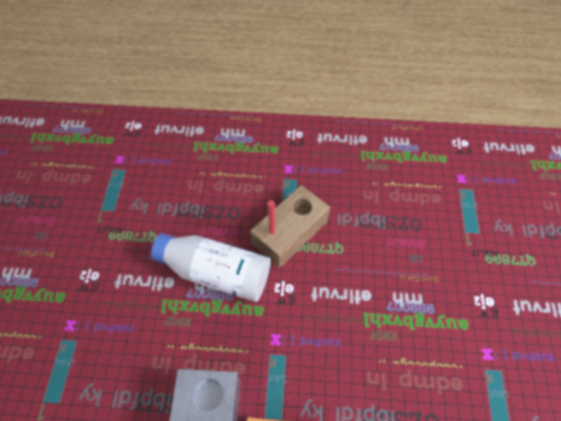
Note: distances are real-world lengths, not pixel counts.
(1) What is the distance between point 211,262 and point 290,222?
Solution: 9.7 cm
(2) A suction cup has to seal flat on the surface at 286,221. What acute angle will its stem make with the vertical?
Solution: 0°
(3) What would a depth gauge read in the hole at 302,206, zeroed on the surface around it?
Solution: 1.7 cm
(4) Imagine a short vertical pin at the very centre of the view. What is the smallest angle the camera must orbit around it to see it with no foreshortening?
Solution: 59°
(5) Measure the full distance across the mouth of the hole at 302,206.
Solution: 2.1 cm
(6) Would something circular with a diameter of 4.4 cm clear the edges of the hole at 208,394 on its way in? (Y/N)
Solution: N
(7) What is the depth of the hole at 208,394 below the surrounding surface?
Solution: 1.3 cm
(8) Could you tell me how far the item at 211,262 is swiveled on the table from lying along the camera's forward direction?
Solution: 71°
